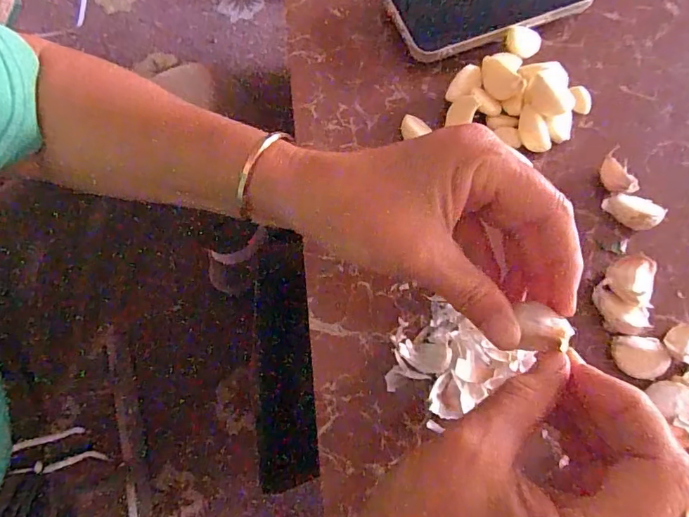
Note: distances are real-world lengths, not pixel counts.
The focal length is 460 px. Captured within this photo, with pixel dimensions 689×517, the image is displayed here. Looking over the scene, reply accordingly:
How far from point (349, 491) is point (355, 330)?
9.1 centimetres

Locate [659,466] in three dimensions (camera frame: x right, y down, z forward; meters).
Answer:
(0.104, 0.069, 0.153)

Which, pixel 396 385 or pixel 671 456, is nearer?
pixel 671 456

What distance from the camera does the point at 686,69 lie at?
342 mm

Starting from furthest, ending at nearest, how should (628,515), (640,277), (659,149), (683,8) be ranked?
1. (683,8)
2. (659,149)
3. (640,277)
4. (628,515)

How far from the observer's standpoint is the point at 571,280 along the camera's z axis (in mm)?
203

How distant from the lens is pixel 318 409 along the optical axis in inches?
10.87

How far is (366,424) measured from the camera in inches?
10.73

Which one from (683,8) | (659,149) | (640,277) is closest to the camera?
(640,277)

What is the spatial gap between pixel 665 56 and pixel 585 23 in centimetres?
6.3

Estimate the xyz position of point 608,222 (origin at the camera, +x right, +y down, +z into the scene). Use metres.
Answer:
(0.176, -0.024, 0.309)

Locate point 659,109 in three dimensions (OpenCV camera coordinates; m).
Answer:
(0.226, -0.107, 0.332)

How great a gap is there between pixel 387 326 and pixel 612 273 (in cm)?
14.1

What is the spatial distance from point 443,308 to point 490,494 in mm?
134

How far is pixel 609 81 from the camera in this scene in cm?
33.9

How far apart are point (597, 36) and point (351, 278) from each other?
0.26m

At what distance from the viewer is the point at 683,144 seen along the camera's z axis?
322 millimetres

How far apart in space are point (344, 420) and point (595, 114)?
10.73 inches

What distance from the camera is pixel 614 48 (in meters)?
0.35

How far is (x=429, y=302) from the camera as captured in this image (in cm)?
29.4

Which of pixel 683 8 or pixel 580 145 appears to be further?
pixel 683 8

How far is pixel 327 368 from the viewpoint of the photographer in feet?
0.93

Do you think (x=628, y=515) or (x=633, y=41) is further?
(x=633, y=41)
